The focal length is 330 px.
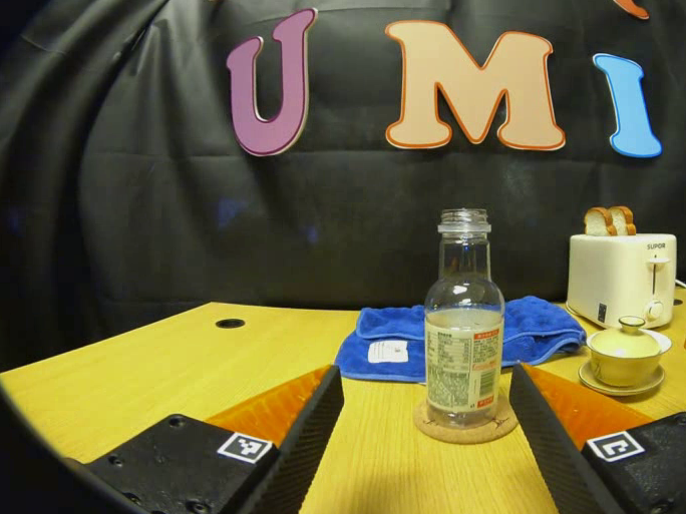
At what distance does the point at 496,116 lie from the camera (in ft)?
1.57

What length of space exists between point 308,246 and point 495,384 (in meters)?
0.45

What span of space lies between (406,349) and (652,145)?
0.67 meters

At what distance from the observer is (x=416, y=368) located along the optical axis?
32.3 cm

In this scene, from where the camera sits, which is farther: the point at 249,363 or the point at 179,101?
the point at 179,101

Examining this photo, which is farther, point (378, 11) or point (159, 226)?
point (159, 226)

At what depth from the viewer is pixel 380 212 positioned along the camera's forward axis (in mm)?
559

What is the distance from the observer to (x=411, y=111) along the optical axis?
501 mm

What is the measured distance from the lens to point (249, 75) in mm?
566

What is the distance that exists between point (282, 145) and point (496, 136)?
1.311 ft

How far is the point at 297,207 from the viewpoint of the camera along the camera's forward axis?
0.59m

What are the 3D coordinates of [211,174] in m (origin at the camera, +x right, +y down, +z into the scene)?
(-0.288, -0.184, 0.620)

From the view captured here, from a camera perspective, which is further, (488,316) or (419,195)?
(419,195)

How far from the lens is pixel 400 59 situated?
495mm

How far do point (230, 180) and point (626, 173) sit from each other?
80.2 cm

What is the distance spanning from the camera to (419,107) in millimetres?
497

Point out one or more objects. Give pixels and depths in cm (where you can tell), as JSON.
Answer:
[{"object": "teacup", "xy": [626, 349], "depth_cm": 18.3}, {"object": "round cork coaster", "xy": [465, 427], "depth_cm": 20.4}, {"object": "clear uncapped water bottle", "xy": [464, 332]}, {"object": "wooden table", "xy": [407, 507]}]

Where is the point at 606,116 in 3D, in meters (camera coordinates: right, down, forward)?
(0.507, -0.321, 0.418)
